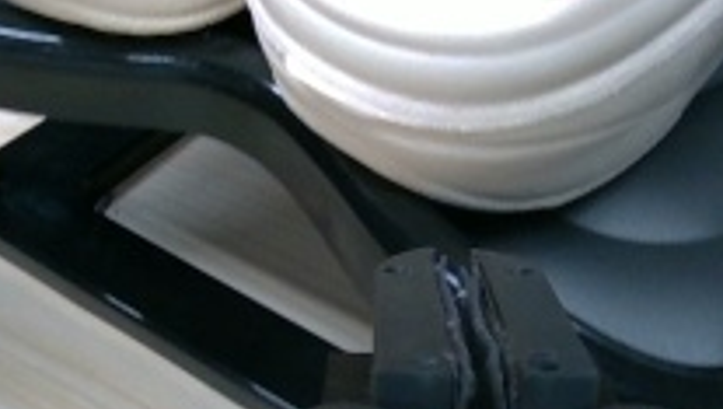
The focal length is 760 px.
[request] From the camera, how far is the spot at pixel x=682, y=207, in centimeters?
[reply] 14.8 cm
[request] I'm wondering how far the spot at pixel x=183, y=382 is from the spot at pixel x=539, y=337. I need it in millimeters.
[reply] 182 mm
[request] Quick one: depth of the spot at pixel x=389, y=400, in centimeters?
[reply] 7.8 cm
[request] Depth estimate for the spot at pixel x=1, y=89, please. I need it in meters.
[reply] 0.183 m
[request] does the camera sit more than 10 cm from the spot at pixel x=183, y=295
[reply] Yep
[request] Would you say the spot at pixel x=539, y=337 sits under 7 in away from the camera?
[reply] Yep
